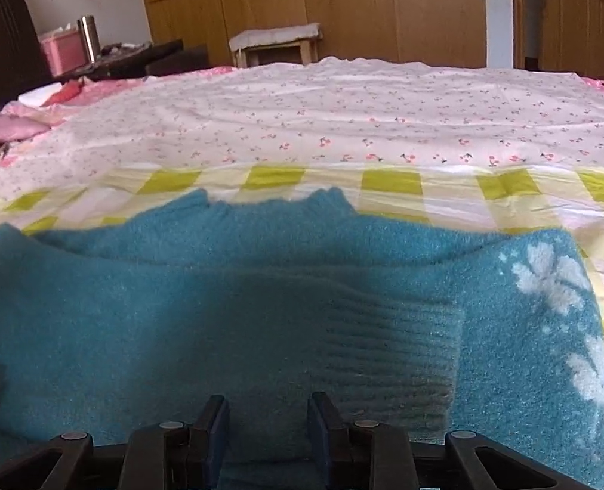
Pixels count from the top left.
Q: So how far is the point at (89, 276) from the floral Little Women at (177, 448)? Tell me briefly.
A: I can't spot any floral Little Women.
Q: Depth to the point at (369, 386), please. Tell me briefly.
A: 6.4 inches.
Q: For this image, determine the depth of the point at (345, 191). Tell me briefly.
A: Somewhere near 14.7 inches.
